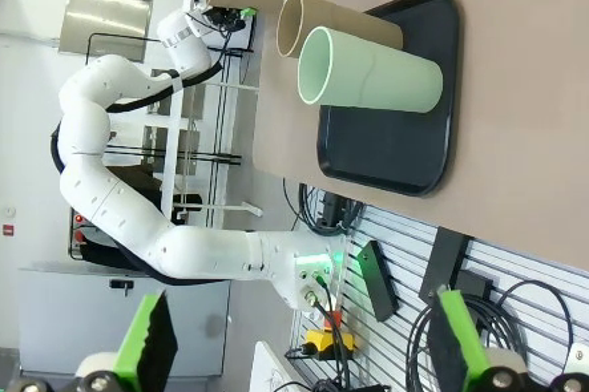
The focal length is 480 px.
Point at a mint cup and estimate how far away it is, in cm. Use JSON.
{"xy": [347, 71], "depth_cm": 48.3}
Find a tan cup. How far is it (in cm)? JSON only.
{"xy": [306, 13], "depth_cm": 55.7}
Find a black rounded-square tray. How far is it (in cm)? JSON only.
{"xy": [392, 150], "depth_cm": 63.7}
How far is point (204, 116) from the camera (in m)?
4.535
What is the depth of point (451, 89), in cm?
52.0
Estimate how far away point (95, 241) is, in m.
4.030
